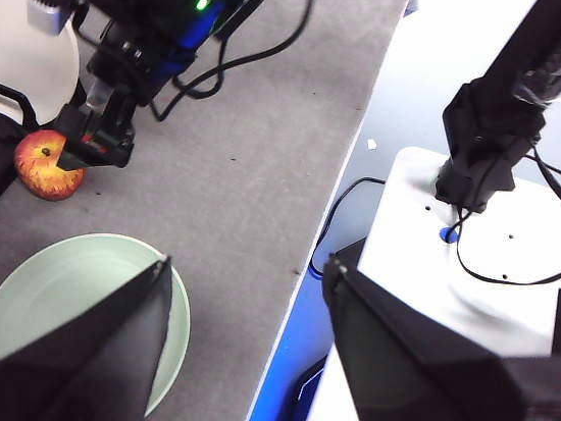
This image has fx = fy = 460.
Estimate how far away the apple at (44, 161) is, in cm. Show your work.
True span ~ 8.0 cm
Edge pixels: (28, 134), (66, 197)
Span in pixels = sqrt((66 - 28)**2 + (197 - 134)**2) = 74 px
Depth = focal length * true span / span in pixels = 460 * 8.0 / 74 = 49.7 cm
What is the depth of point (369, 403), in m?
0.10
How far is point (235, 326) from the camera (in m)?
0.47
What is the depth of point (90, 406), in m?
0.08
